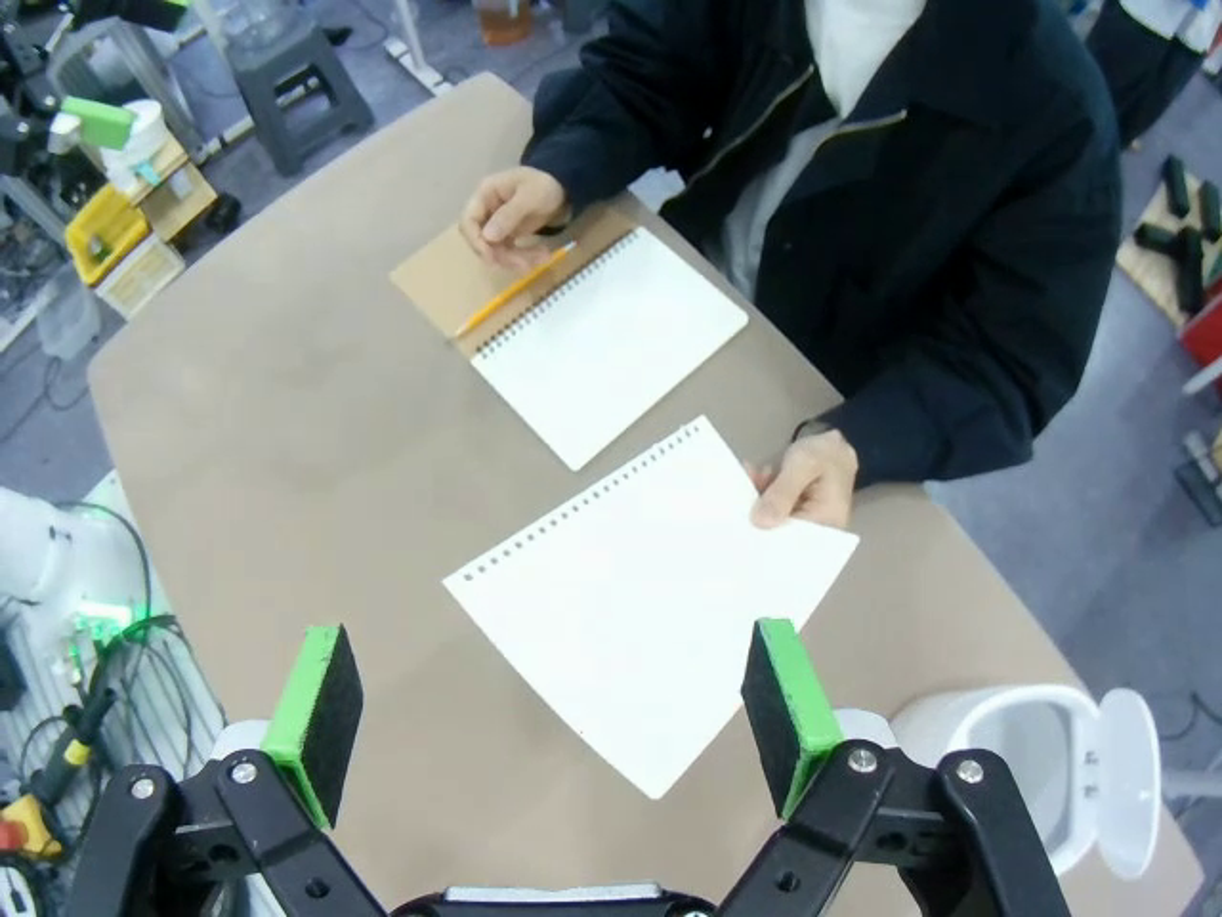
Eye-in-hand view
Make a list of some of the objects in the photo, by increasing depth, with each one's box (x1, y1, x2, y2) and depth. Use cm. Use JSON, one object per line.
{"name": "spiral notebook", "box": [391, 210, 747, 470], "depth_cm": 60.2}
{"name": "white bucket", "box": [99, 99, 170, 195], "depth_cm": 140.9}
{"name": "gray plastic stool", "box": [227, 17, 374, 176], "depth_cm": 148.2}
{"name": "yellow plastic container", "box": [65, 183, 149, 287], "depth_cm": 160.9}

